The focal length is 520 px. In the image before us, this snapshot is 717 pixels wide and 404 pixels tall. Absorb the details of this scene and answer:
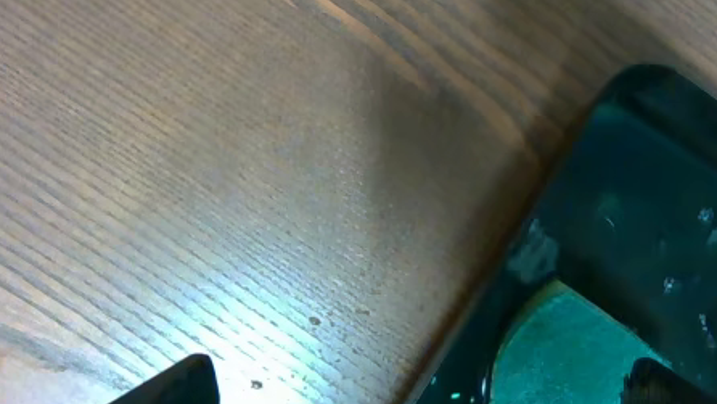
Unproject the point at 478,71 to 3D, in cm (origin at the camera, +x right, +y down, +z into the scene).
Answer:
(5.8, -6.3, 24.6)

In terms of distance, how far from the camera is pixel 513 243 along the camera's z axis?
24.0cm

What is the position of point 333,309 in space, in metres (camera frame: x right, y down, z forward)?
(-0.011, 0.050, 0.245)

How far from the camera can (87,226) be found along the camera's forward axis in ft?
0.81

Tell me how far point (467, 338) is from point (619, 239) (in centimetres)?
8.9

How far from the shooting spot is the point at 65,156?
248 millimetres

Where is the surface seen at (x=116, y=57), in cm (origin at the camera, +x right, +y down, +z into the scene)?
(-10.8, -6.5, 24.9)

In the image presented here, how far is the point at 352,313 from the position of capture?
0.802 ft

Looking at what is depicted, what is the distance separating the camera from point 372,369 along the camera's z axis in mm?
244

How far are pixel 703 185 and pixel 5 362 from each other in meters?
0.33

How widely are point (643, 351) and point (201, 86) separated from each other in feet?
0.75

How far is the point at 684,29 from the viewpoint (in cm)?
24.4

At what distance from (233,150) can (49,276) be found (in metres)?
0.10

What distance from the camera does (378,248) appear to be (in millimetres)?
245

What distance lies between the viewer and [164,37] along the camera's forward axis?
0.25 meters

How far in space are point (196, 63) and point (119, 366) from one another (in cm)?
14.0

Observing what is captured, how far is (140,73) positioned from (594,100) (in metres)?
0.21

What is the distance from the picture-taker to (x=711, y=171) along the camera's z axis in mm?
240
